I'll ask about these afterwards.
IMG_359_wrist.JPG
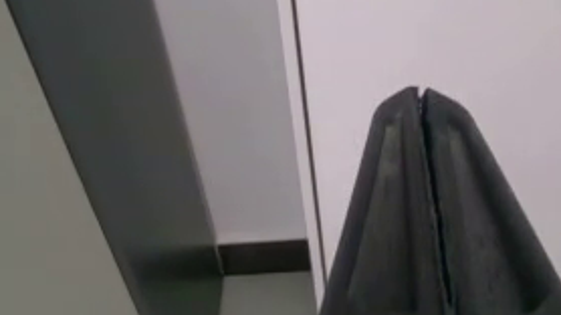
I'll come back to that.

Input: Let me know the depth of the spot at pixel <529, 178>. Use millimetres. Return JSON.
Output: {"answer_mm": 423}
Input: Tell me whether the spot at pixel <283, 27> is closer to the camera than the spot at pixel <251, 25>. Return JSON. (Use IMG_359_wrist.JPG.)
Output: {"answer": true}
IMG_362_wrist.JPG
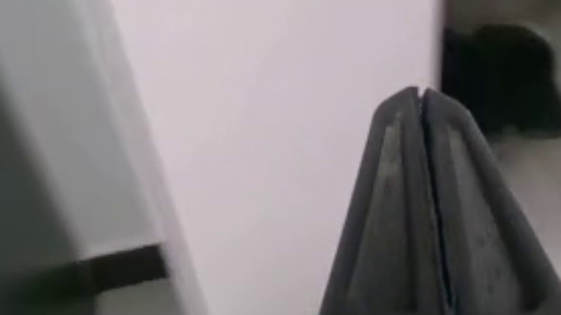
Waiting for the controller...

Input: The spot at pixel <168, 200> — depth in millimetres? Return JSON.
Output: {"answer_mm": 451}
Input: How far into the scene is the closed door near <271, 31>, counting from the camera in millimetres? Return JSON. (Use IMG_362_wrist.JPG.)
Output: {"answer_mm": 380}
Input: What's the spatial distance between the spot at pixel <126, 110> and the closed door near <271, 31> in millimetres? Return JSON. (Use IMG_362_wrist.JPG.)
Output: {"answer_mm": 98}
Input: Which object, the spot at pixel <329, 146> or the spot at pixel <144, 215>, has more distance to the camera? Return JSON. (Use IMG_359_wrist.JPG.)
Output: {"answer": "spot at pixel <144, 215>"}
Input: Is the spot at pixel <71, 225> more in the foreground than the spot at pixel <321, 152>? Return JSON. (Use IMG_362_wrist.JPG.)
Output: {"answer": false}
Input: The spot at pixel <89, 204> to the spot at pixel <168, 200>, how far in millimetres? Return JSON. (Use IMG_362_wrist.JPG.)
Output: {"answer_mm": 284}
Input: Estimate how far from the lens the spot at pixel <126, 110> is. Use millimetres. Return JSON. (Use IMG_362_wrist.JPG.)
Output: {"answer_mm": 404}
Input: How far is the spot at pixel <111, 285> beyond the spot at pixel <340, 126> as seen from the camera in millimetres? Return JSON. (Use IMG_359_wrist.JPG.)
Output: {"answer_mm": 107}
